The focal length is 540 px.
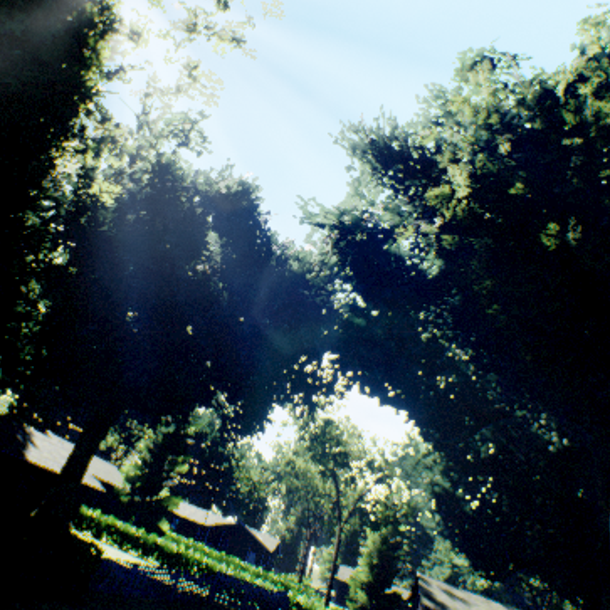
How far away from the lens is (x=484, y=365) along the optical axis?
2480 centimetres

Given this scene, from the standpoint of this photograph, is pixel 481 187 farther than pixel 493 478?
No

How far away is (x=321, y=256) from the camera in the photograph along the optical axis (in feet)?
107

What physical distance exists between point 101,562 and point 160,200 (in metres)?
20.5

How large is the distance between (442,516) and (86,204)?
106 feet

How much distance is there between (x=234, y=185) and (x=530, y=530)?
32.5 m

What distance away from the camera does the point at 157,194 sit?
32726 millimetres

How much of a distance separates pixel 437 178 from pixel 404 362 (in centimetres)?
1054

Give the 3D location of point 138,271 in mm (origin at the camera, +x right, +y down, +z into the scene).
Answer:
(-11131, -2380, 35173)

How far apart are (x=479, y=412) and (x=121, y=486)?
50.6 m

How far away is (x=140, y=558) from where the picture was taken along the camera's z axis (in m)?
46.6

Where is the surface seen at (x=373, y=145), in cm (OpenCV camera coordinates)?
(431, -1018, 3316)

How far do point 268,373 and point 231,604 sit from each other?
48.6ft

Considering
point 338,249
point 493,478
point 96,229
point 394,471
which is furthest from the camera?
point 394,471

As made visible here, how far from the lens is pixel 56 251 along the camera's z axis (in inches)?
1356

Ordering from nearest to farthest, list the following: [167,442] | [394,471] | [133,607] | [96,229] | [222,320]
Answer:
[133,607] < [96,229] < [222,320] < [394,471] < [167,442]

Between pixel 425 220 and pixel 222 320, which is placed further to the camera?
pixel 222 320

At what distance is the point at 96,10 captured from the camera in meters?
14.2

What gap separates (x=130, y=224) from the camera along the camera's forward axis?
33080 mm

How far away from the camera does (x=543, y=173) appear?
2520 cm

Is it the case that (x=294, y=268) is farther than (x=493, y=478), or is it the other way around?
(x=493, y=478)

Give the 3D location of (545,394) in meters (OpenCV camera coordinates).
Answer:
(10.62, 3.73, 25.70)

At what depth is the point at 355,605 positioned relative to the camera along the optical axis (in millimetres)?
67887
